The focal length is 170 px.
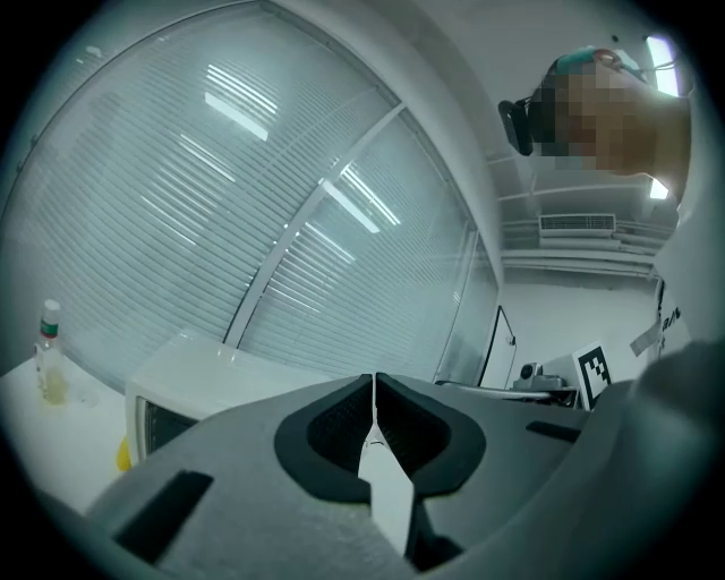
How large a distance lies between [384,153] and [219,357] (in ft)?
2.997

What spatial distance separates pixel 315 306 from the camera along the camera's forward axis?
50.8 cm

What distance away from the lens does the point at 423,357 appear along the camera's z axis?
2.862 feet

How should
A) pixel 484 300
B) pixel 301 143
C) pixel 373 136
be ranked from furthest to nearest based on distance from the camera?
pixel 484 300 > pixel 373 136 > pixel 301 143

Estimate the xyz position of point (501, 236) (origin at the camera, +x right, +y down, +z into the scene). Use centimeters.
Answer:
(167.1, -68.1, 175.0)

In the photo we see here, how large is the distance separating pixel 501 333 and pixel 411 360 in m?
0.702

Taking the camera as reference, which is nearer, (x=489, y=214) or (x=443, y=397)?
(x=443, y=397)

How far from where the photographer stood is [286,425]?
5.0 centimetres

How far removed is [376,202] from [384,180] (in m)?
0.120

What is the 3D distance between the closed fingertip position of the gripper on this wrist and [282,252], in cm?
42.3

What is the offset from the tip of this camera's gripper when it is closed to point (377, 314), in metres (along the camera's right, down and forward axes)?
(0.035, 0.038, 0.547)

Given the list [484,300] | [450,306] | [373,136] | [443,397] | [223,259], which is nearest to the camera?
[443,397]

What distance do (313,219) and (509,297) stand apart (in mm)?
2330

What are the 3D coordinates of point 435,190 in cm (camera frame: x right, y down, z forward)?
(39.3, -57.3, 85.8)

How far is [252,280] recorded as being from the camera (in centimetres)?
38.7

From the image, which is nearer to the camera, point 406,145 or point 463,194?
point 406,145

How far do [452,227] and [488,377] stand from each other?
0.999m

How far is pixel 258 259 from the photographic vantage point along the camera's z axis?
39.4cm

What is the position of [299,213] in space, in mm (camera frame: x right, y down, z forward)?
(-191, -220, 444)

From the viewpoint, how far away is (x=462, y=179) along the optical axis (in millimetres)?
1059

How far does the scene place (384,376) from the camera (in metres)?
0.097

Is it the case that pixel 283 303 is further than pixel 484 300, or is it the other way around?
pixel 484 300

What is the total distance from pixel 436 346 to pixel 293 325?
81.9cm

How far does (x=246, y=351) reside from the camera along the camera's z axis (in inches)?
15.40

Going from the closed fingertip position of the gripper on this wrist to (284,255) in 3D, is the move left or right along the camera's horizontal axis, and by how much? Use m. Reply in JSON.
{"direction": "left", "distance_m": 0.232}

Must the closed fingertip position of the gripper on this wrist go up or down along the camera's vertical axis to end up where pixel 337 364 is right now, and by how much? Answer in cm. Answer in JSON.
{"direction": "down", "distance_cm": 20.4}

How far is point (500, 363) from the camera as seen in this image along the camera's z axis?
3.382 ft
